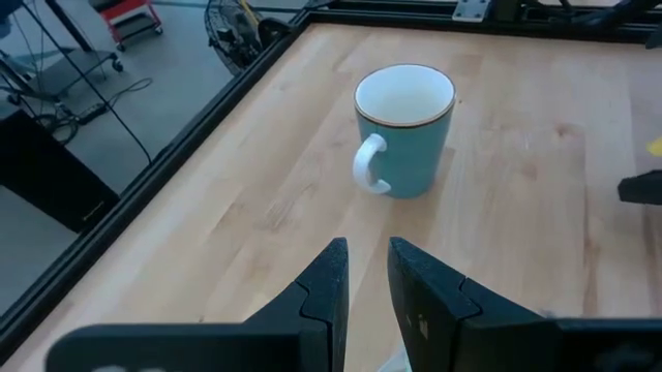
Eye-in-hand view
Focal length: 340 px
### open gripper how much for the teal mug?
Close to 9 cm.

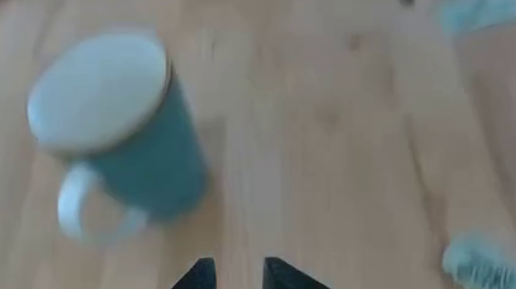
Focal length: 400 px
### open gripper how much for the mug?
Close to 8 cm.

